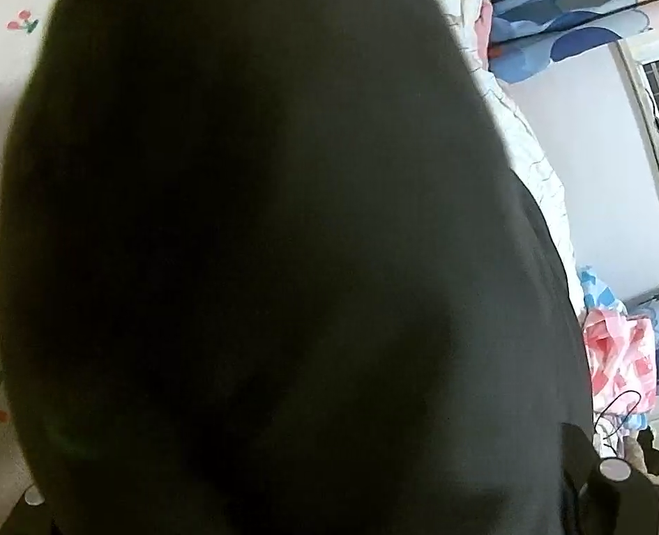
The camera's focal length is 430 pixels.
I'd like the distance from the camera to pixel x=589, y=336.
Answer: From the viewpoint of this photo, pixel x=589, y=336 is 91.9 cm away.
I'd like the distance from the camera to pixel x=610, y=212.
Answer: From the viewpoint of this photo, pixel x=610, y=212 is 115.0 cm away.
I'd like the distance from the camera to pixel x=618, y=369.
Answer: From the viewpoint of this photo, pixel x=618, y=369 is 100.5 cm away.
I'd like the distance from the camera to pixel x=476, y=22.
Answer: From the viewpoint of this photo, pixel x=476, y=22 is 87.1 cm away.
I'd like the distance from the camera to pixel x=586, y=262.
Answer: From the viewpoint of this photo, pixel x=586, y=262 is 126.2 cm away.
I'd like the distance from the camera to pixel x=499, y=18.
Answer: From the viewpoint of this photo, pixel x=499, y=18 is 90.8 cm away.
